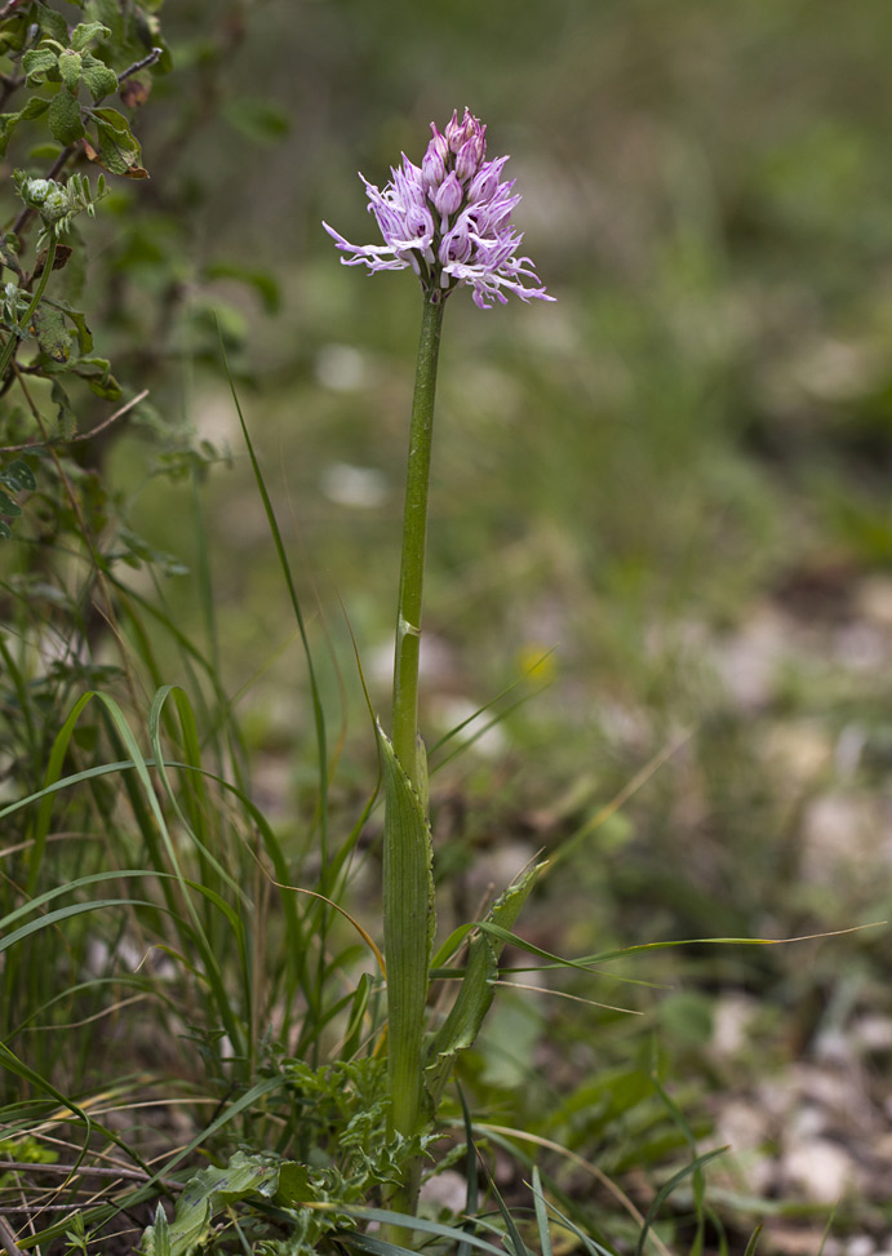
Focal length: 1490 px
> What width must the gripper clear to close on the orchis italica seen at (449, 222) in mm? No need to be exact. Digits only.
50
> depth from camera for the orchis italica seen at (449, 222)
(in mm) No need to be exact. Digits only.
395
> how big is the orchid plant seen at (447, 256) lengthwise
(in mm) No need to be exact. Digits only.
297
